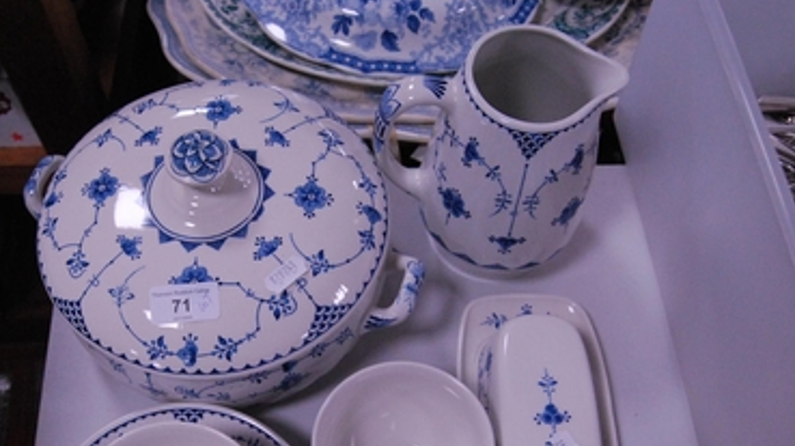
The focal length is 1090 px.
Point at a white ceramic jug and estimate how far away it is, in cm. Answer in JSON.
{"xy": [505, 147], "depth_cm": 62.4}
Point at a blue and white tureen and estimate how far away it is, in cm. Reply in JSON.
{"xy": [218, 242], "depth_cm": 59.9}
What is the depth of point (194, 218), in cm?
60.0
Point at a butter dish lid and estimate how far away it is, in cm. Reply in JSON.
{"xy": [548, 436], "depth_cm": 63.8}
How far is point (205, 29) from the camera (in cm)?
80.7
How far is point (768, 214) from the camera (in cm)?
59.1
